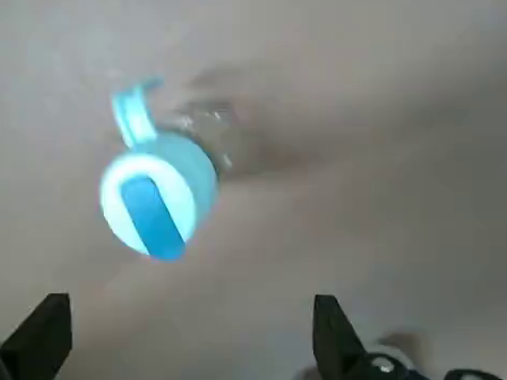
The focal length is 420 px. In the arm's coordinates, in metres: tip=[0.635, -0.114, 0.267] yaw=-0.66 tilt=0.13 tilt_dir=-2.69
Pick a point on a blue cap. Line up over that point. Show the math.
Blue cap: at (158, 187)
Where the gripper would land: (228, 151)
Gap right in the picture ≈ -0.030 m
Gap up in the picture ≈ 0.020 m, after correcting for the viewing angle (in raw pixels, the point is below the landing spot)
Picture right, in the arm's axes = (cos(yaw), sin(yaw)) = (cos(-0.66), sin(-0.66)) = (0.790, -0.613)
Picture up, in the arm's axes = (-sin(yaw), cos(yaw)) = (0.613, 0.790)
Move = gap right × picture right + gap up × picture up = -0.030 × (0.790, -0.613) + 0.020 × (0.613, 0.790) = (-0.011, 0.034) m
Target = tip + move = (0.635, -0.114) + (-0.011, 0.034) = (0.624, -0.080) m
Distance to move = √((-0.011)² + 0.034²) = 0.036 m
Lined up already (within 0.02 m)? 0.036 ≥ 0.02, so no
